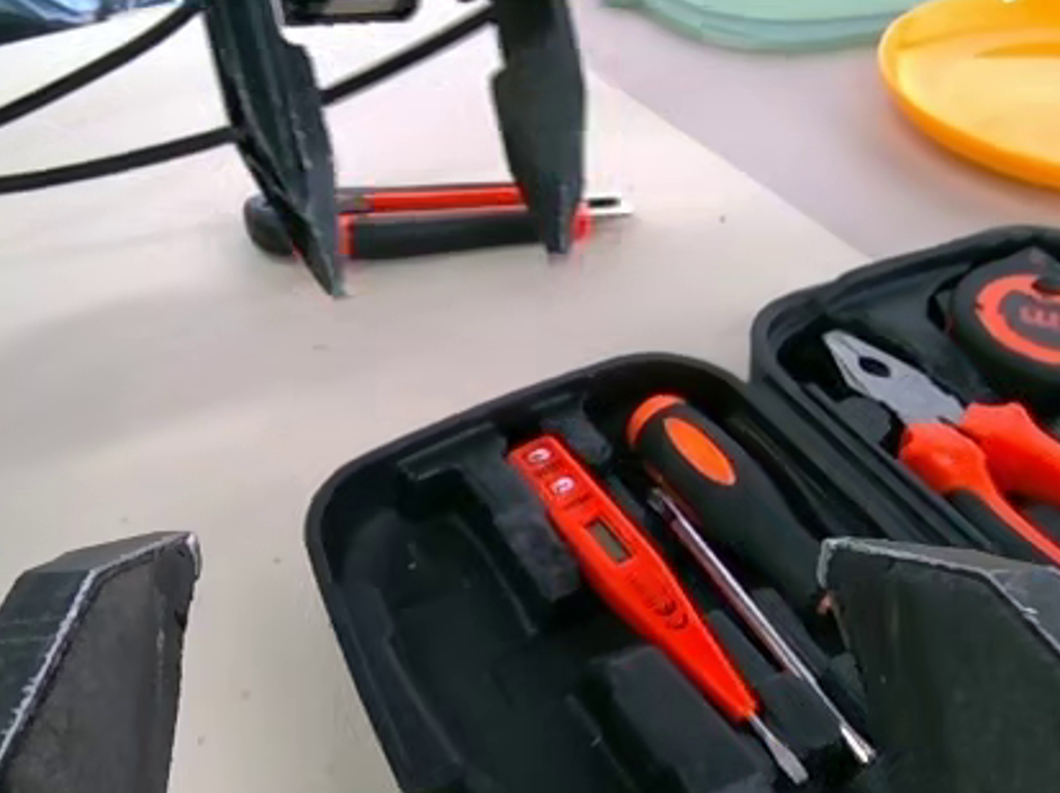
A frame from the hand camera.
3.2cm: is the black-and-orange screwdriver near (x=619, y=560) wider than that?
(A) Yes
(B) No
B
How far does the black-and-orange screwdriver near (x=619, y=560) lie from the point of view of this shot?
(A) 43cm
(B) 16cm
(C) 26cm
(D) 70cm
C
Quick one: depth of the orange-and-black utility knife near (x=386, y=221)?
(A) 20cm
(B) 39cm
B
